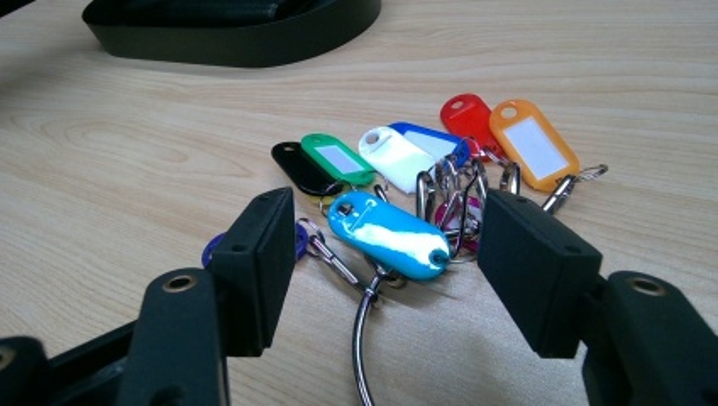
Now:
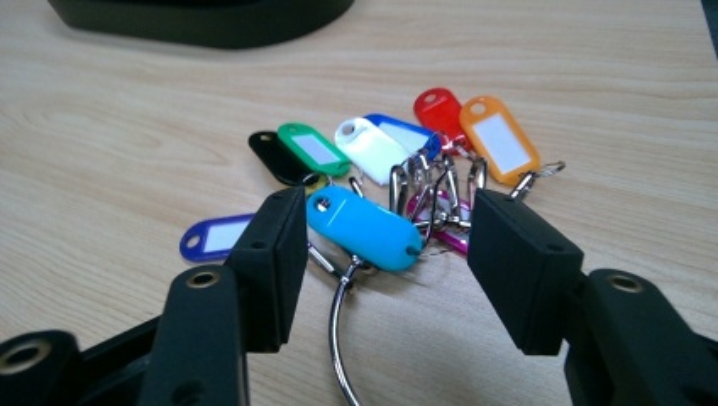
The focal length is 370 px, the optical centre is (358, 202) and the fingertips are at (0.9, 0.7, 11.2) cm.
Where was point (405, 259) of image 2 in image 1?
[432, 268]
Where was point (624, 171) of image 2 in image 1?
[676, 174]
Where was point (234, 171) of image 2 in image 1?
[258, 183]
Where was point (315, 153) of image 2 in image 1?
[339, 162]
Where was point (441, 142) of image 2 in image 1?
[470, 149]
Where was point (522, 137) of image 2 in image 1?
[558, 141]
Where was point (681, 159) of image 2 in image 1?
out of view
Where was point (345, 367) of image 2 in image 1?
[369, 387]
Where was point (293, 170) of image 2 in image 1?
[316, 179]
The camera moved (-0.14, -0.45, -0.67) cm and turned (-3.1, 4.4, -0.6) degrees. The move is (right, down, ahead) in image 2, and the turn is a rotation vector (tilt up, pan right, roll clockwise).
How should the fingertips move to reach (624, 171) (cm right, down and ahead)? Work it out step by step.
Same point in image 1: (676, 174)
Lens distortion: small
Corrected for the turn = (676, 174) rotated by (3.1, -4.4, 0.6) degrees = (631, 159)
Parallax in y = 159 − 171 = -12 px
Pixels from centre = 159 − 202 = -43 px
Depth = (focal length × move down − pixels from centre × move ahead) / parallax = (370 × (-0.45) − (-43) × (-0.67)) / (-12) = (-166.5 − 28.81) / (-12) = -195.31 / (-12) = 16.3 cm
Right of the camera ≈ 11.9 cm
Down from the camera ≈ -1.4 cm
Offset = (right, down, depth) − fingertips = (11.9, -1.4, 16.3) − (0.9, 0.7, 11.2) = (11.0, -2.1, 5.1) cm
Between the fingers? no
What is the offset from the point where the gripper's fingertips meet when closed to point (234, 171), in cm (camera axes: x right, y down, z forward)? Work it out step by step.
Same point in image 1: (258, 183)
Lens distortion: small
Corrected for the turn = (258, 183) rotated by (3.1, -4.4, 0.6) degrees = (227, 161)
Parallax in y = 161 − 171 = -10 px
Pixels from centre = 161 − 202 = -41 px
Depth = (focal length × move down − pixels from centre × move ahead) / parallax = (370 × (-0.45) − (-41) × (-0.67)) / (-10) = (-166.5 − 27.47) / (-10) = -193.97 / (-10) = 19.4 cm
Right of the camera = (x − centre x) × depth / focal length = (234 − 358) × 19.4 / 370 = -6.5 cm
Down from the camera = (y − centre y) × depth / focal length = (171 − 202) × 19.4 / 370 = -1.6 cm
Offset = (right, down, depth) − fingertips = (-6.5, -1.6, 19.4) − (0.9, 0.7, 11.2) = (-7.4, -2.3, 8.2) cm
Between the fingers? no
